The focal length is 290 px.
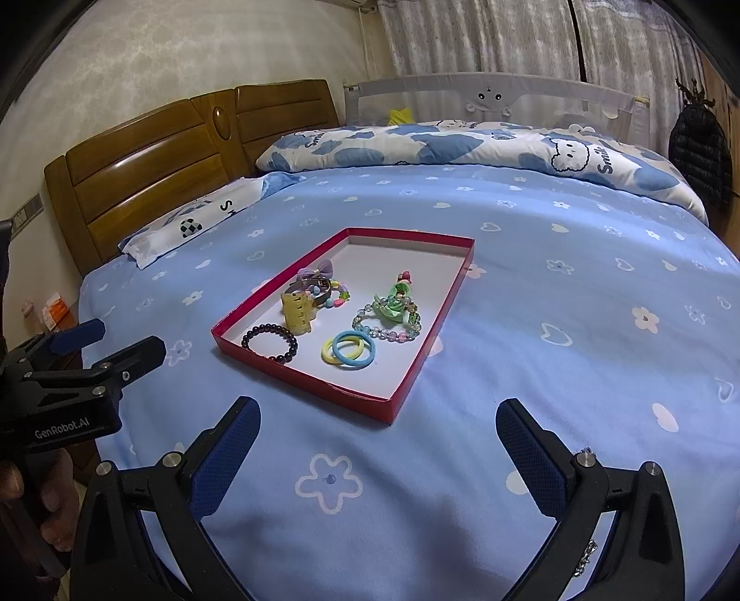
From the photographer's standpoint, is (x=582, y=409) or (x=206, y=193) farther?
(x=206, y=193)

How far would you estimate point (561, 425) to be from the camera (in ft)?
0.539

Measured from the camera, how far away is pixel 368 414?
196 millimetres

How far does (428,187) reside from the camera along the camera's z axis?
681mm

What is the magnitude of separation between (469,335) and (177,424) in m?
0.292

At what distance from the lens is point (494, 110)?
1.154 metres

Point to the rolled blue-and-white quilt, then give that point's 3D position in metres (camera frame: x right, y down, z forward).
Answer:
(462, 148), at (0.312, -0.605, 0.857)

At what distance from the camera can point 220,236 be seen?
2.161ft

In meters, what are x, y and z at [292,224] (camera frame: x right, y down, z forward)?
(-0.185, -0.208, 0.599)

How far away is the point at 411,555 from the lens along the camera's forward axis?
0.117m

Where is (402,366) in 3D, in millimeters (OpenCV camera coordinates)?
(23, 41, 239)

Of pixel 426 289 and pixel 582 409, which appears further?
pixel 426 289

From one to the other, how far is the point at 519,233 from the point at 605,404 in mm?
337

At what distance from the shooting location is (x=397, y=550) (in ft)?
0.396

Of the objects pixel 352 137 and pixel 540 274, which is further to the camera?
pixel 352 137

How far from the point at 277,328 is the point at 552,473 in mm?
284

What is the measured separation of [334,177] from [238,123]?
0.713 meters

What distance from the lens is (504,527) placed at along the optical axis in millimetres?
119
